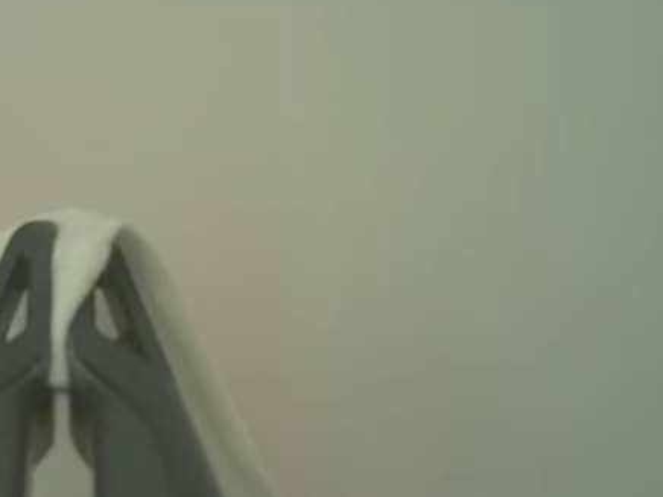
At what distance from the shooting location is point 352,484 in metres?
0.25

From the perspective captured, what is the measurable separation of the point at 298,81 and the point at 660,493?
0.513 ft

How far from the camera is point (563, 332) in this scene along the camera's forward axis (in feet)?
0.76

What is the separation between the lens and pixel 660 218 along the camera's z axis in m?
0.22

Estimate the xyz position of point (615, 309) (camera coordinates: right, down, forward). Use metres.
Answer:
(0.070, 0.014, 0.228)

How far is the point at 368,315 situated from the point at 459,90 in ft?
0.22

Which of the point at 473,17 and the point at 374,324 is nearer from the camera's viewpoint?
the point at 473,17

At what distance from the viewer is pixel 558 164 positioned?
210 millimetres

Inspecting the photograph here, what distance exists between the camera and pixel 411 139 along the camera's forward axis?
20.5 centimetres

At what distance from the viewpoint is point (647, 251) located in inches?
8.71

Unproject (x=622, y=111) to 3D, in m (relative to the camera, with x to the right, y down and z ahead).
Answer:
(0.067, -0.034, 0.205)

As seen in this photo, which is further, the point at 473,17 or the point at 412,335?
the point at 412,335

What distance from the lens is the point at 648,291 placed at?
8.92 inches

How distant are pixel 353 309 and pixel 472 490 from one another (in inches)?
2.70

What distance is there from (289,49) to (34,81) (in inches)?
2.71

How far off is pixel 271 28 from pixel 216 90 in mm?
21

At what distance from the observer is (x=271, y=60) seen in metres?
0.19

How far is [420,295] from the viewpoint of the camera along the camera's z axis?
224 millimetres

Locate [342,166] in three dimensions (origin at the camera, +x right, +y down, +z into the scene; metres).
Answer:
(0.003, -0.022, 0.207)

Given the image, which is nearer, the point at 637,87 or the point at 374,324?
the point at 637,87

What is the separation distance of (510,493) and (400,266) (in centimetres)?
8.0
